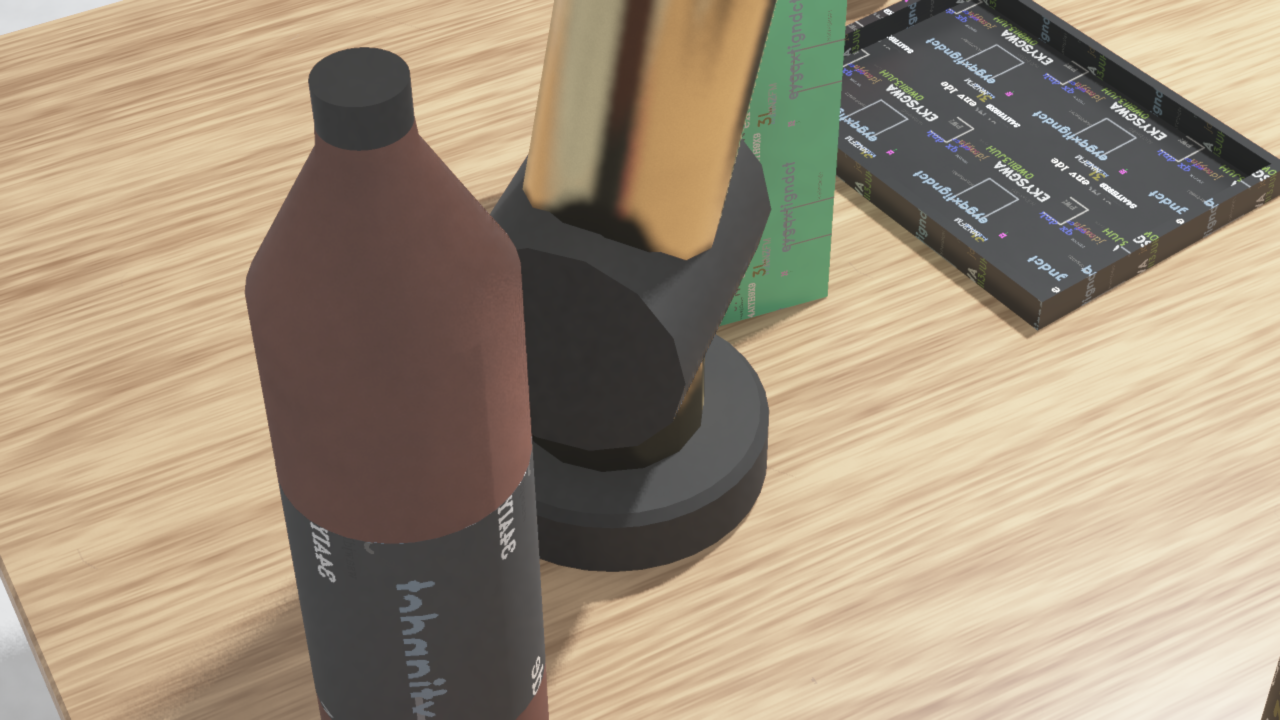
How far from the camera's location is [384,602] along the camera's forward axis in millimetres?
737

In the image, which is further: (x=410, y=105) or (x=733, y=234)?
(x=733, y=234)

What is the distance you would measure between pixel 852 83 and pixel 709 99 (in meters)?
0.397

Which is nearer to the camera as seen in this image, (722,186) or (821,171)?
(722,186)

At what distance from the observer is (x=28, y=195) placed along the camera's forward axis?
1098 millimetres

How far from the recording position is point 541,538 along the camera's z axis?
902mm

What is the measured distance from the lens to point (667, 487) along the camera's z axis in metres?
0.898

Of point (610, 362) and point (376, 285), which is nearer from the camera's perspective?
point (376, 285)

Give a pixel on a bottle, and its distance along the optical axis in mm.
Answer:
(400, 417), 677 mm

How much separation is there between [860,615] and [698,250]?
171 millimetres

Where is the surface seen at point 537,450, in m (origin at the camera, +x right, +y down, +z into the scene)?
(-0.043, 0.038, 0.914)

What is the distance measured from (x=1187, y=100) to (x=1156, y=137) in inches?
0.96

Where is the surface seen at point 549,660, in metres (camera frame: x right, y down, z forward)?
(-0.036, 0.121, 0.877)

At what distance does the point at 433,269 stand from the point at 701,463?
27.2 centimetres

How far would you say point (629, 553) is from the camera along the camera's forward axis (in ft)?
2.948

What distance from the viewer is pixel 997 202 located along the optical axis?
1.081m

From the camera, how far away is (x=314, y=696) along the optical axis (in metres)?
0.865

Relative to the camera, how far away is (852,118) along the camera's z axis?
113.2 cm
